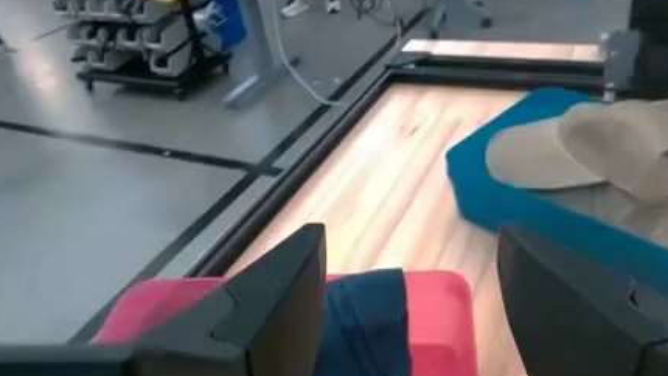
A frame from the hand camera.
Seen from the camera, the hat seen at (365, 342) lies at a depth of 0.31 m.
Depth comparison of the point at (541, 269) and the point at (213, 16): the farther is the point at (213, 16).
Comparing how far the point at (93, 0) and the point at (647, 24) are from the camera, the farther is the point at (93, 0).
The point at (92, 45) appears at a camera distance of 3.81 m.
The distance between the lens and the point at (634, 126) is 0.36 m.
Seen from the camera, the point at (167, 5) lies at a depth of 3.36 m.
